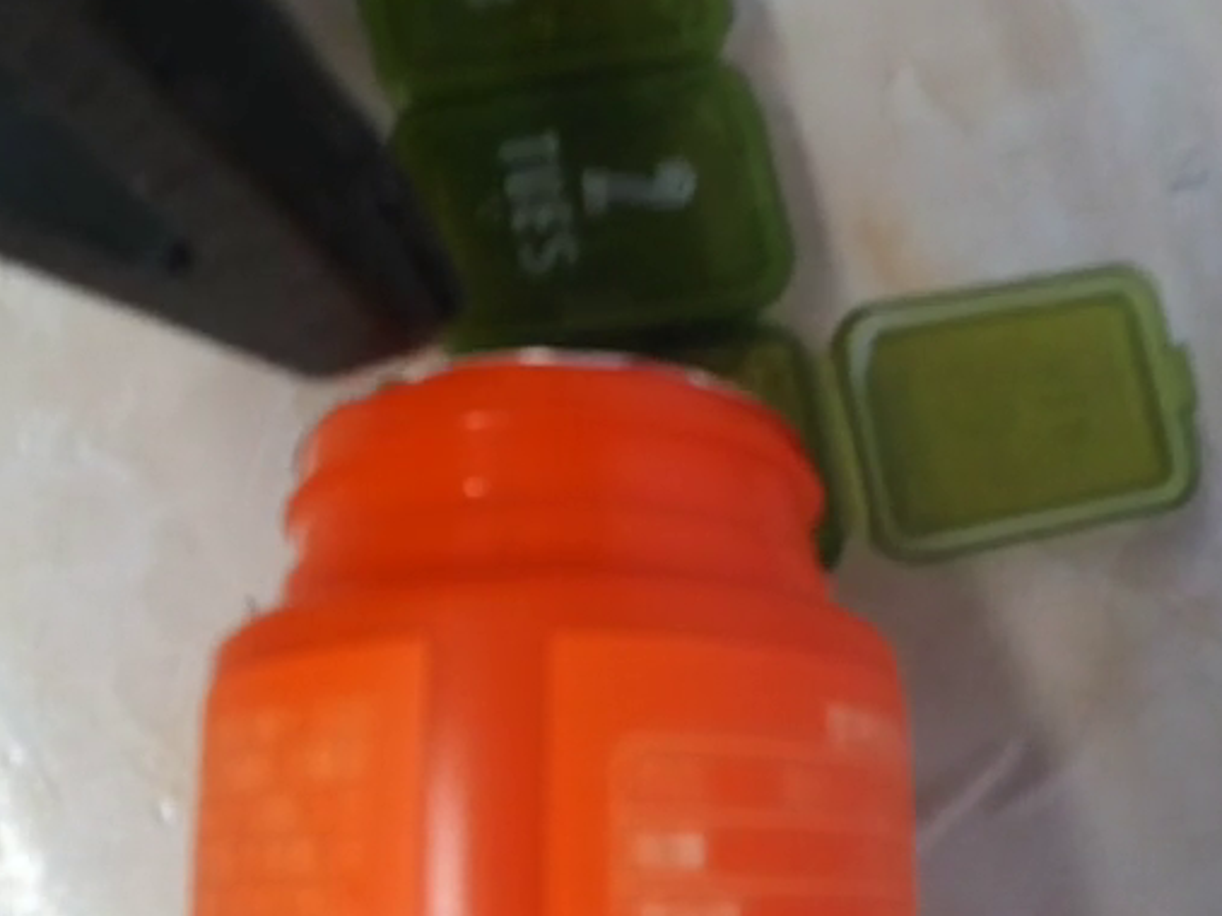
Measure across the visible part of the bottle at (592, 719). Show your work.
True size ~ 4.5 cm
Endpoints: (208, 719), (902, 719)
Size in pixels = 902 - 208 = 694 px
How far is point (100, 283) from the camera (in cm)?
7.8
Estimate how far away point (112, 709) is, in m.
0.14
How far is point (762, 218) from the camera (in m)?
0.13
